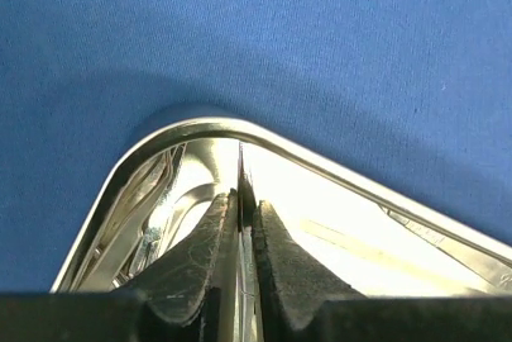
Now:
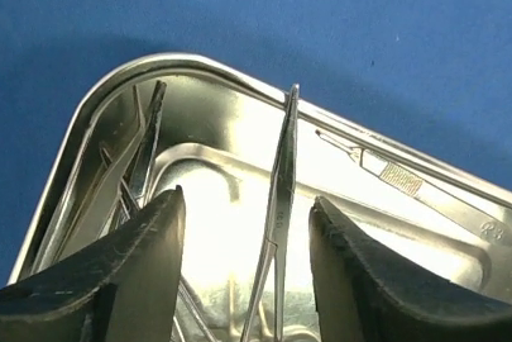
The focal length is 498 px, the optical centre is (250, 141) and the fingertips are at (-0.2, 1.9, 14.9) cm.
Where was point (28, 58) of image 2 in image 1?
[63, 84]
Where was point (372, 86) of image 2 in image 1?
[412, 132]
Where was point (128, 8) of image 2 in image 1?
[172, 39]
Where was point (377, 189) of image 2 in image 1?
[400, 236]
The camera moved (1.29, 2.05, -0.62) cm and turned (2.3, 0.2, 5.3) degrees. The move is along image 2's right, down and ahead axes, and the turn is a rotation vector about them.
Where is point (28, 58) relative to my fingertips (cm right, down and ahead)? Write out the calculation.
Same point in image 1: (63, 84)
Lens distortion: small
With the camera's turn undone = (63, 84) rotated by (-2.3, -0.2, -5.3) degrees = (58, 122)
Shift in y = 122 - 58 = 64 px
Pixels from centre = 122 - 141 = -19 px
Depth = (focal length × move down - pixels from centre × move ahead) / shift = (498 × 2.05 - (-19) × (-0.62)) / 64 = (1020.9 - 11.78) / 64 = 1009.12 / 64 = 15.8 cm
Right of the camera = (x - centre x) × depth / focal length = (28 - 250) × 15.8 / 498 = -7.0 cm
Down from the camera = (y - centre y) × depth / focal length = (58 - 141) × 15.8 / 498 = -2.6 cm
Offset = (right, down, depth) - fingertips = (-7.0, -2.6, 15.8) - (-0.2, 1.9, 14.9) = (-6.8, -4.5, 0.9) cm
If I closed now, would that point be between the fingertips? no
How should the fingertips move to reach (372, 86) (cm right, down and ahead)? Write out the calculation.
Same point in image 1: (412, 132)
Lens distortion: small
With the camera's turn undone = (412, 132) rotated by (-2.3, -0.2, -5.3) degrees = (409, 137)
Shift in y = 137 - 86 = 51 px
Pixels from centre = 137 - 141 = -4 px
Depth = (focal length × move down - pixels from centre × move ahead) / shift = (498 × 2.05 - (-4) × (-0.62)) / 51 = (1020.9 - 2.48) / 51 = 1018.42 / 51 = 20.0 cm
Right of the camera = (x - centre x) × depth / focal length = (372 - 250) × 20.0 / 498 = 4.9 cm
Down from the camera = (y - centre y) × depth / focal length = (86 - 141) × 20.0 / 498 = -2.2 cm
Offset = (right, down, depth) - fingertips = (4.9, -2.2, 20.0) - (-0.2, 1.9, 14.9) = (5.1, -4.1, 5.1) cm
If I closed now, would that point be between the fingertips? no
